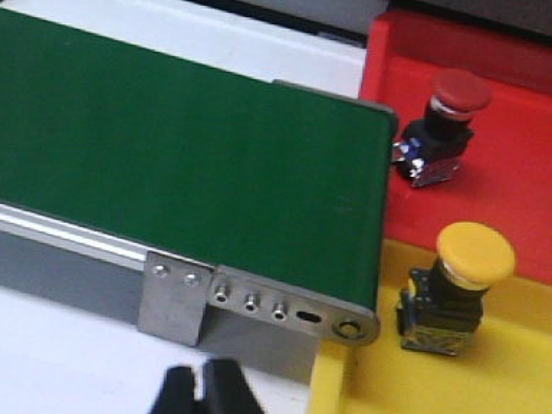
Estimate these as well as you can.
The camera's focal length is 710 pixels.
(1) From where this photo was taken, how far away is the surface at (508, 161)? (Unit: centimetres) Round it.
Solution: 54 centimetres
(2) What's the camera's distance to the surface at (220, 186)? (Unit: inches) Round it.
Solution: 14 inches
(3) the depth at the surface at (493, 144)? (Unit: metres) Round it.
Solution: 0.55 metres
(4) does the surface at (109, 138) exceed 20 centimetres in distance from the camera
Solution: yes
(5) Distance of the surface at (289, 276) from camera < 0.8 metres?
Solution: yes
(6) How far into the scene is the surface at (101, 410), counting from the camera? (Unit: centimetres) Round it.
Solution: 34 centimetres
